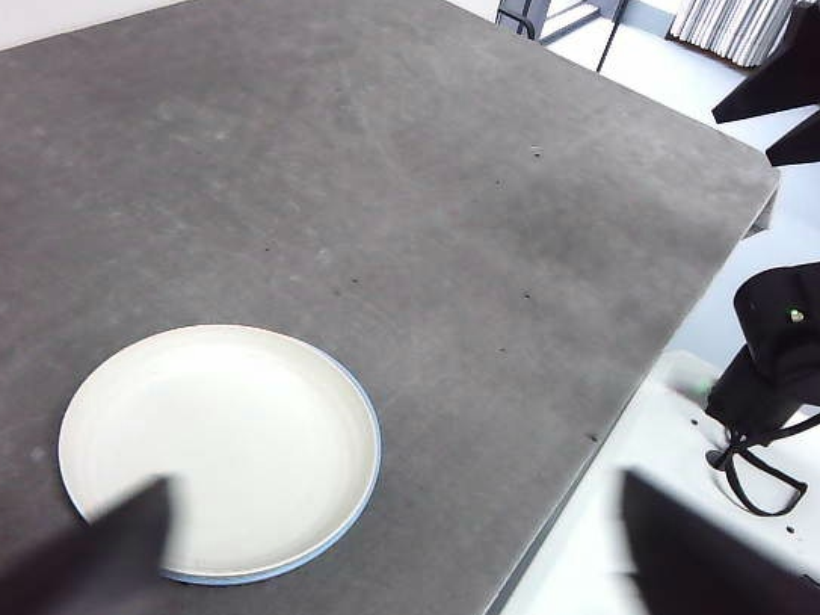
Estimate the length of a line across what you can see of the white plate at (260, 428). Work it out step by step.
Physical span ~ 20.6 cm
Opposite edges: (103, 364), (343, 532)
Span in pixels = sqrt((343 - 103)**2 + (532 - 364)**2) = 293 px
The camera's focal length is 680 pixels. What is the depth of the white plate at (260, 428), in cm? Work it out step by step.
Depth = focal length * physical span / span in pixels = 680 * 20.6 / 293 = 47.8 cm
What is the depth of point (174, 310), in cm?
56.3
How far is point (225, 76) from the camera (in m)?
0.833
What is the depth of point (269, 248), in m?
0.634
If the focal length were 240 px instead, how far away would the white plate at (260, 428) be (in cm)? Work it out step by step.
Depth = focal length * physical span / span in pixels = 240 * 20.6 / 293 = 16.9 cm
